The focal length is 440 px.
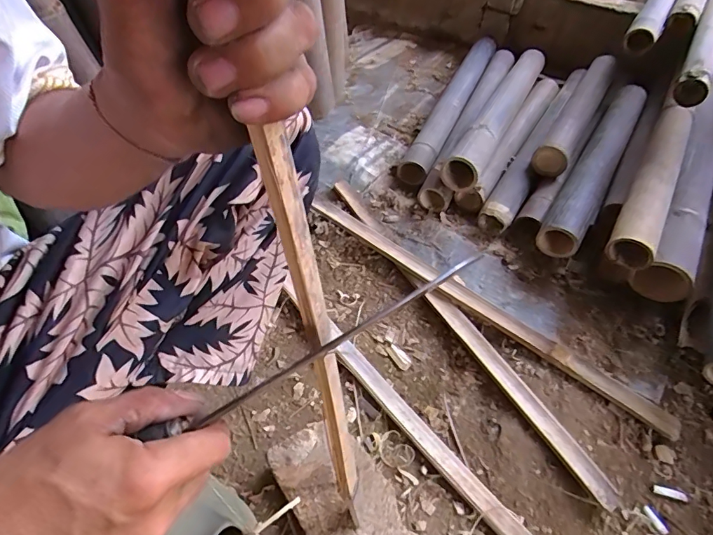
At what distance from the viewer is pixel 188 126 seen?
20.0 cm

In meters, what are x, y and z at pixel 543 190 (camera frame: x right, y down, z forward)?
(0.339, -0.140, 0.796)

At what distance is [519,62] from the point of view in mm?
1076

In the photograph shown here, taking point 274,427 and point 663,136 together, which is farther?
point 663,136

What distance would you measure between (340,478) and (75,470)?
248 millimetres

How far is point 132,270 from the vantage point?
0.386 metres

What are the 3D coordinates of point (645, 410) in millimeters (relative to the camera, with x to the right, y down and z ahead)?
(388, 192, 588)

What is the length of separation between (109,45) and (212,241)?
244 mm

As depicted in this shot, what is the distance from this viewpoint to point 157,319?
400 millimetres

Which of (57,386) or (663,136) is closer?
(57,386)

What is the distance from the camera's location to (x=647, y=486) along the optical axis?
1.791 feet

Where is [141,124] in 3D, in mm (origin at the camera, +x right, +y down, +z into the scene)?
(-101, -68, 206)

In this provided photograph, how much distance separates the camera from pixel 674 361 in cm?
64.6

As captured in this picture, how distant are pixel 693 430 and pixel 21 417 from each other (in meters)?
0.761

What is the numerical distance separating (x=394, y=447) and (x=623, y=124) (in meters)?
0.763

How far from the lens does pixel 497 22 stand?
44.90 inches

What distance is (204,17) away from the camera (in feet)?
0.477

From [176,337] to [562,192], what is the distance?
2.136 feet

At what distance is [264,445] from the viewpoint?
1.844 ft

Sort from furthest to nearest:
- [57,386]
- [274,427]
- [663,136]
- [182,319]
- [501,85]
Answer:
[501,85]
[663,136]
[274,427]
[182,319]
[57,386]

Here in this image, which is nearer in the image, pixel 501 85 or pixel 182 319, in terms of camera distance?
pixel 182 319

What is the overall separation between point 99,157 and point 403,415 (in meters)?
0.467

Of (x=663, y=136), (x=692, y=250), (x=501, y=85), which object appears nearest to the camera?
(x=692, y=250)
